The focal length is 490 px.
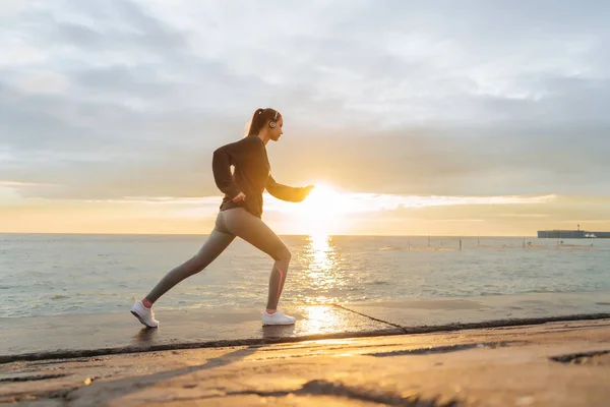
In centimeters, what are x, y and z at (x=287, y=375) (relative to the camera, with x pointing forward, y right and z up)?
(229, -8, -80)

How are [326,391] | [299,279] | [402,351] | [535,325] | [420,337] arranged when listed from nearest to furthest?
[326,391] < [402,351] < [420,337] < [535,325] < [299,279]

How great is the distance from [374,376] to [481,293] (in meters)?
18.0

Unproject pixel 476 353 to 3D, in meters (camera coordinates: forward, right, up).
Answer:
(2.75, 0.95, -0.83)

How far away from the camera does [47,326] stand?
461 cm

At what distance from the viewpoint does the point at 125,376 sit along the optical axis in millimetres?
2393

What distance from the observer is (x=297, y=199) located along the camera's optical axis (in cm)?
530

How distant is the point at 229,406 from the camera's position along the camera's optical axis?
6.13 feet

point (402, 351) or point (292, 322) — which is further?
point (292, 322)

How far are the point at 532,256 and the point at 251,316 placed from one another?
235 feet

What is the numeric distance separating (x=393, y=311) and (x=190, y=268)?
2280 millimetres

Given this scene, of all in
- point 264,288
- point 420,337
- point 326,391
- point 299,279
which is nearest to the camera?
point 326,391

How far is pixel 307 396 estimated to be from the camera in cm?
198

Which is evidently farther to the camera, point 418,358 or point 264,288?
point 264,288

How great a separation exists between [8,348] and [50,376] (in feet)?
4.52

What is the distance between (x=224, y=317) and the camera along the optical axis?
5113 mm

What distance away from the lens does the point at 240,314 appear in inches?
210

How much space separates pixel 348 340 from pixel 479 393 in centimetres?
214

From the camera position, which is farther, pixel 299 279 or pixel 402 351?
pixel 299 279

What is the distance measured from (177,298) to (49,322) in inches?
464

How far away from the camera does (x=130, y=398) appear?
196 cm

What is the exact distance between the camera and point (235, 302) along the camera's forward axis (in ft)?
49.4

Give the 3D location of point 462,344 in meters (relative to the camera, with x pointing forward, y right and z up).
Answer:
(3.11, 0.99, -0.88)
